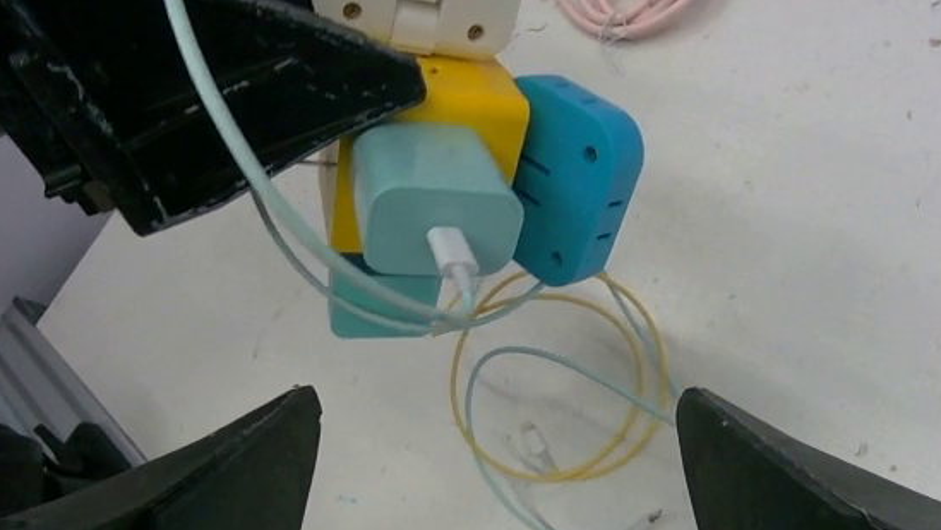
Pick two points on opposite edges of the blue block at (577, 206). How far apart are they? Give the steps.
True size ≈ 6.3 cm
Edges: (575, 281), (582, 87)
Apparent size = sqrt((582 - 575)^2 + (281 - 87)^2) = 194 px
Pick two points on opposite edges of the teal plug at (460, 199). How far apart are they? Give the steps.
True size ≈ 4.2 cm
Edges: (355, 199), (518, 199)
Apparent size = 518 - 355 = 163 px
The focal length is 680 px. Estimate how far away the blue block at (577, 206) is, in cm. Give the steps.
Distance from the camera = focal length * true size / apparent size = 680 * 6.3 / 194 = 22.1 cm
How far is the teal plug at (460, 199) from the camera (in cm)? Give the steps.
Distance from the camera = focal length * true size / apparent size = 680 * 4.2 / 163 = 17.5 cm
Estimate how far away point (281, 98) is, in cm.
17.5
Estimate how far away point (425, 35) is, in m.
0.213
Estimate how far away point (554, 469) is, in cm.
37.8
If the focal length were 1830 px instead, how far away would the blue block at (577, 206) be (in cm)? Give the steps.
Distance from the camera = focal length * true size / apparent size = 1830 * 6.3 / 194 = 59.4 cm
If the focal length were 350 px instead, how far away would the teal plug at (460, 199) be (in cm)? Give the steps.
Distance from the camera = focal length * true size / apparent size = 350 * 4.2 / 163 = 9.0 cm
